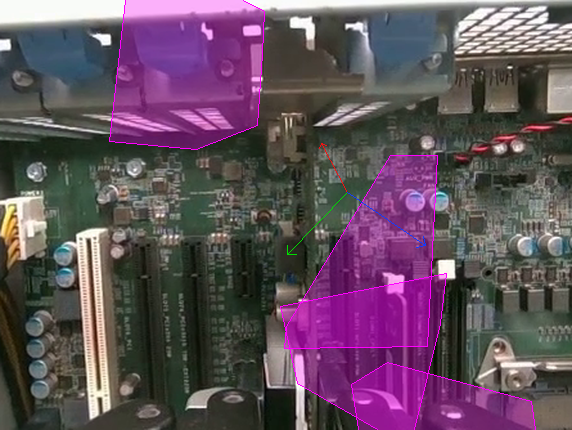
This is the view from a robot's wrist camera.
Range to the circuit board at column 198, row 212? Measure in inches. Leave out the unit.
8.3
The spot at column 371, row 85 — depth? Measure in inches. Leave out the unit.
4.0
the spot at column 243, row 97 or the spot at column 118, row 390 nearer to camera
spot at column 243, row 97
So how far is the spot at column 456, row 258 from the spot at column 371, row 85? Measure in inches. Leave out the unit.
5.3
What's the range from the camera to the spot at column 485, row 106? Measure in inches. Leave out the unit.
7.7
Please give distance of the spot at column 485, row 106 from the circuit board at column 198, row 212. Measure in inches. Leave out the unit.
4.7
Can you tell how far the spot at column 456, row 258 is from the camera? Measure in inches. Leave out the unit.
8.5
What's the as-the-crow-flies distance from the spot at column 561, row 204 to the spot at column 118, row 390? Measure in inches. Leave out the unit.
8.0
